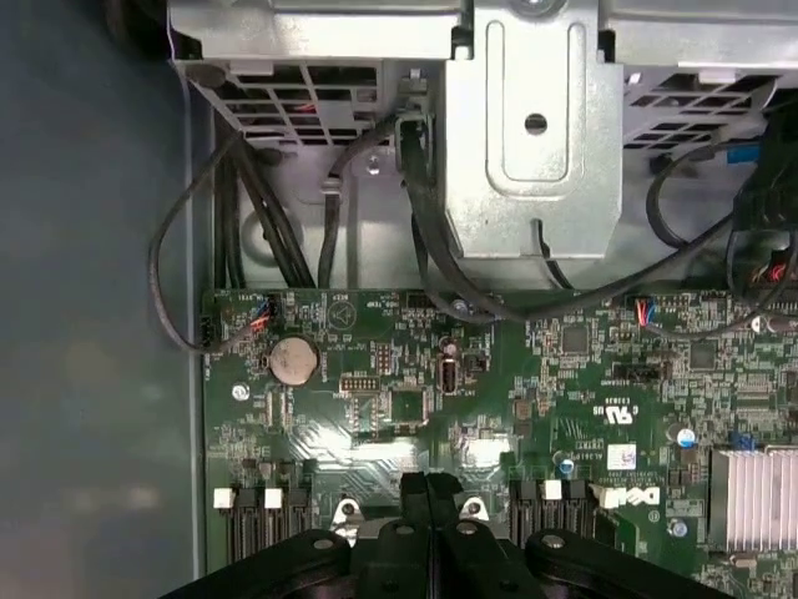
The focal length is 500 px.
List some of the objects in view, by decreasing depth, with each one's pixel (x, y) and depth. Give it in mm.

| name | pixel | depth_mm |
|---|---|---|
| black cable | [231, 222] | 225 |
| black cable | [220, 207] | 225 |
| black cable | [557, 276] | 221 |
| black cable | [267, 204] | 218 |
| green circuit board | [339, 393] | 215 |
| silver heat sink | [754, 494] | 213 |
| silver coin cell battery | [293, 361] | 208 |
| black cable | [773, 295] | 207 |
| black cable | [655, 217] | 204 |
| black cable | [370, 139] | 196 |
| black cable | [424, 205] | 142 |
| silver metal bracket | [530, 126] | 134 |
| silver metal chassis | [526, 99] | 131 |

